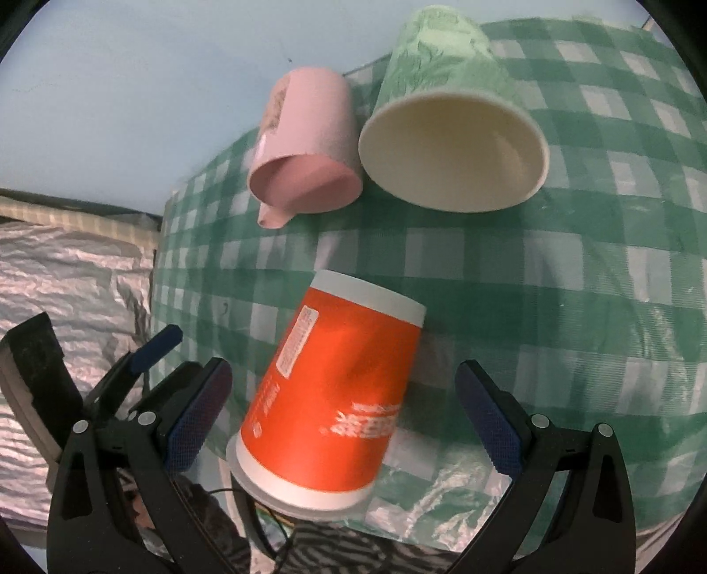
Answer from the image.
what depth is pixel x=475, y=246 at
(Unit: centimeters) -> Maybe 13.6 centimeters.
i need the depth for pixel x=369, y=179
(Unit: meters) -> It's about 0.182 meters away.
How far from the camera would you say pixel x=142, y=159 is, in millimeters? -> Maybe 320 millimeters.
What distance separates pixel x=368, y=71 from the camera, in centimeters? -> 19.8 centimeters or so.
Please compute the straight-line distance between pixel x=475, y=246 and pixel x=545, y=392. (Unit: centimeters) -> My estimate is 8.8 centimeters.
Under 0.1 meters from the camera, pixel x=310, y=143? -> no
